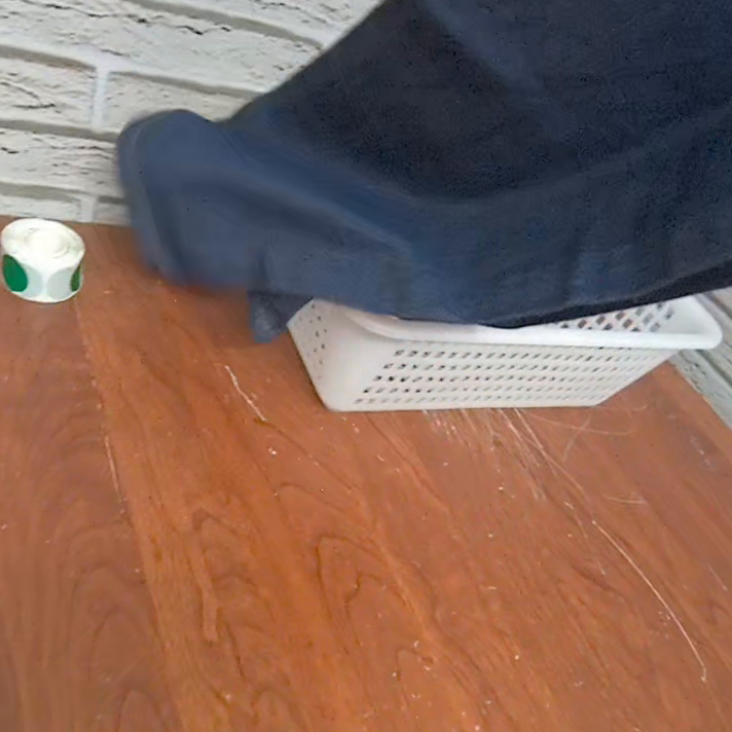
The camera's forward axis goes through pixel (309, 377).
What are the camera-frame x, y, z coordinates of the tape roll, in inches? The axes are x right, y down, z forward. (-6.8, -3.9, 18.4)
